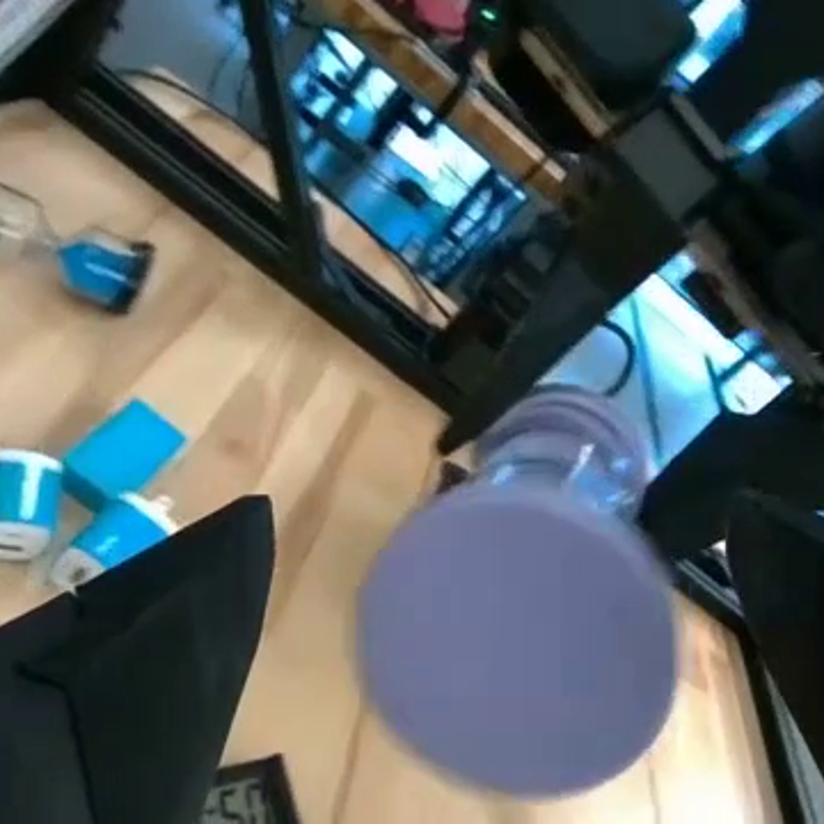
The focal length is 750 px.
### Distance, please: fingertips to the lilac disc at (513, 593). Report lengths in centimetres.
The fingertips are 1.5 centimetres from the lilac disc at (513, 593).

